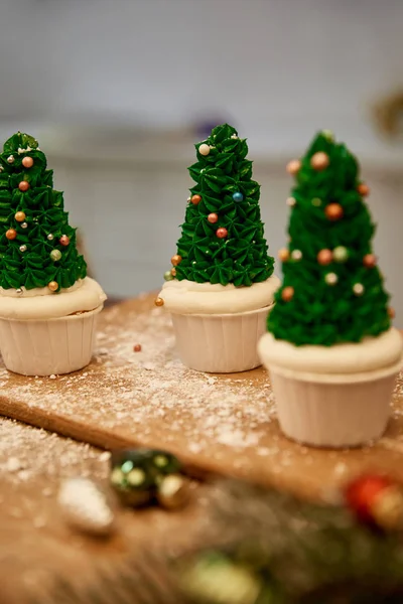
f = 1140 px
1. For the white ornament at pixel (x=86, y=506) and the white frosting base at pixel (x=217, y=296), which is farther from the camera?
the white frosting base
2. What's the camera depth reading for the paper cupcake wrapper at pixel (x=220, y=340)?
around 26.9 inches
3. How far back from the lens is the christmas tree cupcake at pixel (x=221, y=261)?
around 26.7 inches
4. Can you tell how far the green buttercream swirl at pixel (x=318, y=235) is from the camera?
around 21.9 inches
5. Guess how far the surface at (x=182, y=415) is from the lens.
around 24.3 inches
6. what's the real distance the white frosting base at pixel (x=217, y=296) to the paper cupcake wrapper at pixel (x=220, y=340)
around 1.1 inches
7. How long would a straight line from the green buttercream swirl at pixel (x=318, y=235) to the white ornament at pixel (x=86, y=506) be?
around 6.7 inches
